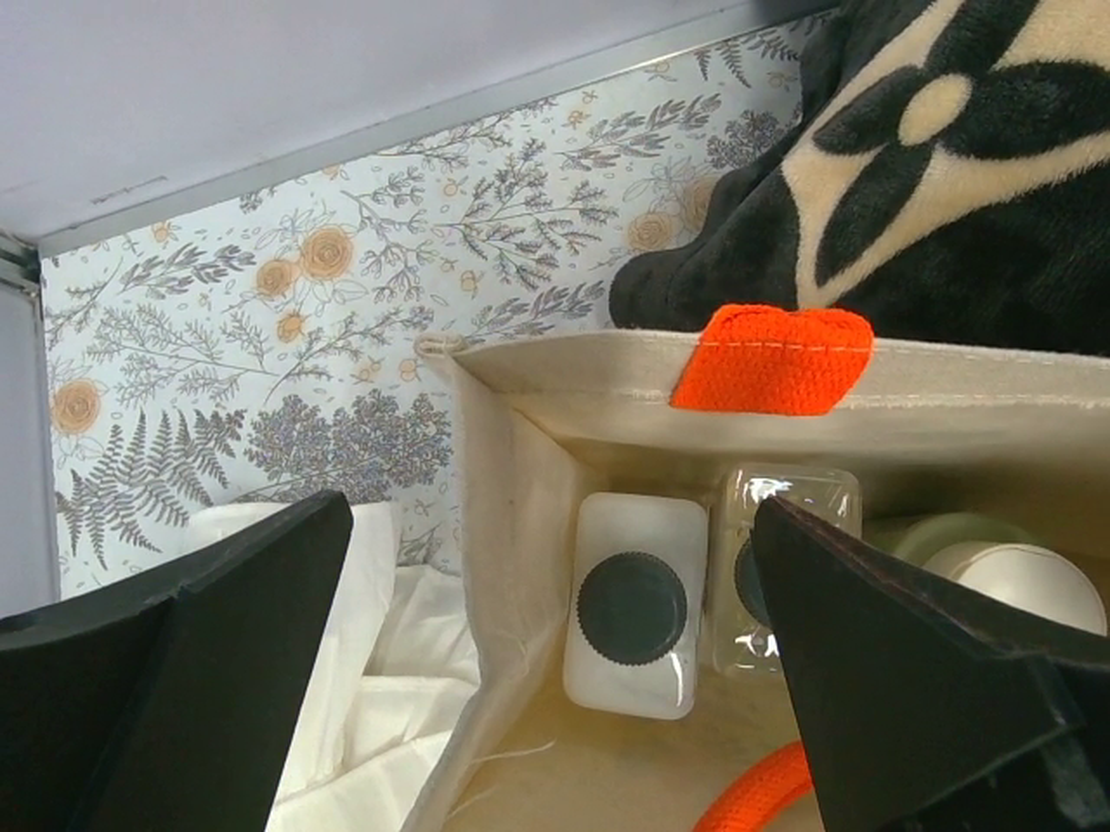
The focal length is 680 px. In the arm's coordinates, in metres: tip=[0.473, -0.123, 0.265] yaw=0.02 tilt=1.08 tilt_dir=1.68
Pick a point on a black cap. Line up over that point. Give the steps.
Black cap: at (630, 597)
Spot straight below the gripper: (585, 528)
Offset right in the picture: about 0.017 m
Offset up in the picture: about -0.023 m
Picture right, in the arm's axes = (cos(yaw), sin(yaw)) = (cos(0.02), sin(0.02)) = (1.000, 0.020)
Picture up, in the arm's axes = (-sin(yaw), cos(yaw)) = (-0.020, 1.000)
Move = offset right * picture right + offset up * picture up = 0.017 * (1.000, 0.020) + (-0.023) * (-0.020, 1.000) = (0.017, -0.023) m
Target = tip + move = (0.473, -0.123) + (0.017, -0.023) = (0.490, -0.146) m
Length of the move = sqrt(0.017^2 + (-0.023)^2) = 0.029 m
Already lined up (within 0.02 m)? 0.029 >= 0.02, so no
